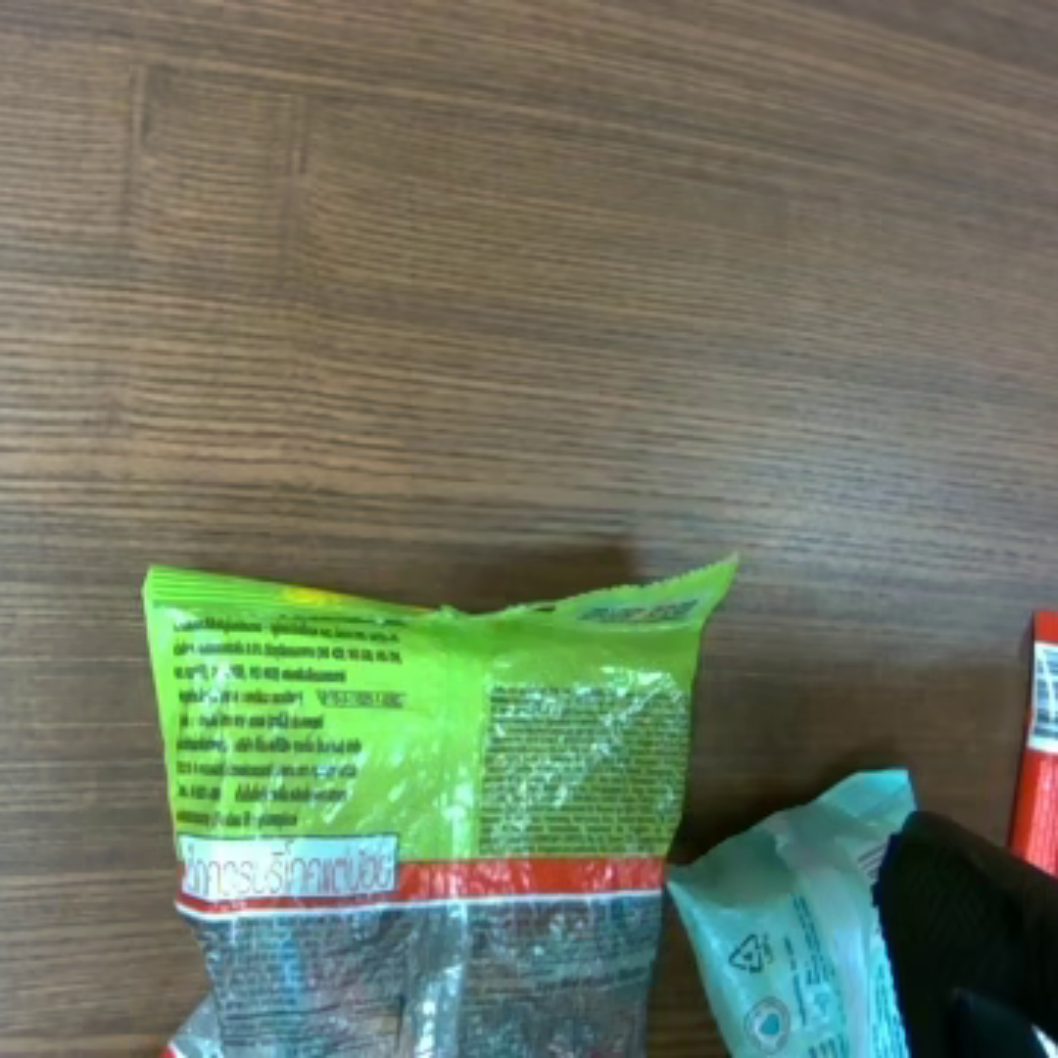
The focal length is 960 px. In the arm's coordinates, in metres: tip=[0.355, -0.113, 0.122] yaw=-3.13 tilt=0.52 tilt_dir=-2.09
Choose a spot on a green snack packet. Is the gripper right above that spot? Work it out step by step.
Green snack packet: at (427, 753)
Going straight down, the gripper lands at: (264, 686)
Error right in the picture: about 0.035 m
Error up in the picture: about -0.016 m
Picture right, in the arm's axes = (cos(yaw), sin(yaw)) = (cos(-3.13), sin(-3.13)) = (-1.000, -0.012)
Picture up, in the arm's axes = (-sin(yaw), cos(yaw)) = (0.012, -1.000)
Move = error right * picture right + error up * picture up = 0.035 * (-1.000, -0.012) + (-0.016) * (0.012, -1.000) = (-0.035, 0.016) m
Goal = tip + move = (0.355, -0.113) + (-0.035, 0.016) = (0.320, -0.097) m
Distance to move = sqrt((-0.035)^2 + 0.016^2) = 0.038 m
Lined up (within 0.02 m)? 0.038 >= 0.02, so no
